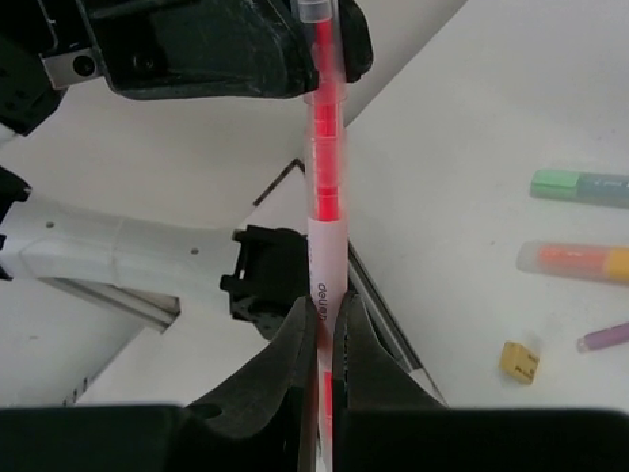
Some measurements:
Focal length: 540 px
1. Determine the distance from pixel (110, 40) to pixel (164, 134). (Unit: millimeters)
564 millimeters
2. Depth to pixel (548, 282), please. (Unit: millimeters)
413 millimeters
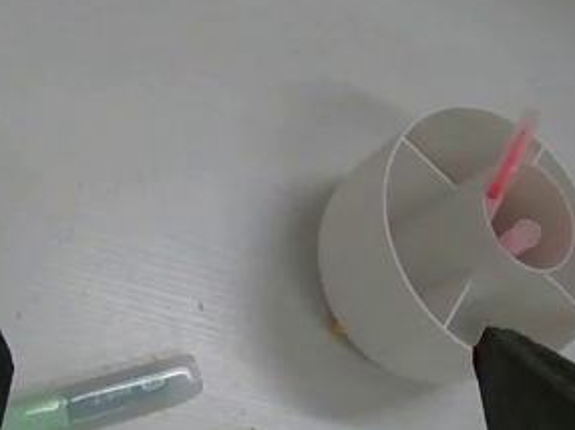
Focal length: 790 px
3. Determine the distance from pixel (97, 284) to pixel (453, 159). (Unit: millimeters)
213 millimeters
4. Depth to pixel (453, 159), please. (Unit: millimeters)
459 millimeters
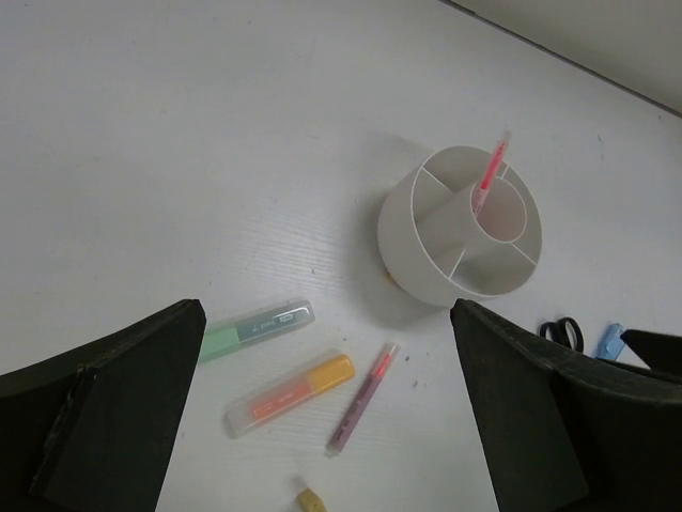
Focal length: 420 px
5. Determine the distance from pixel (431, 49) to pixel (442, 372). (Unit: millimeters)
409 millimeters
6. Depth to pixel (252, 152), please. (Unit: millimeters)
420 millimeters
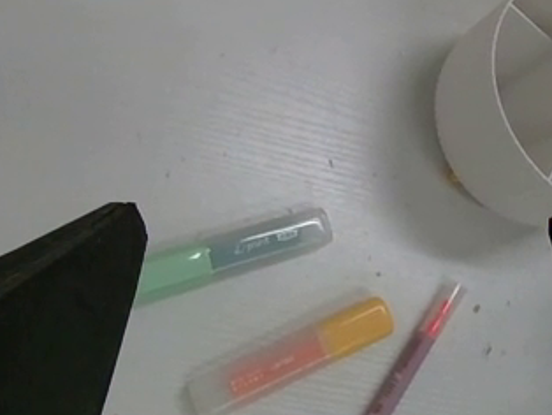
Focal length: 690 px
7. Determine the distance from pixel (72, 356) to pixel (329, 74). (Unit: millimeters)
333 millimeters
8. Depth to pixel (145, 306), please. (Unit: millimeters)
382 millimeters
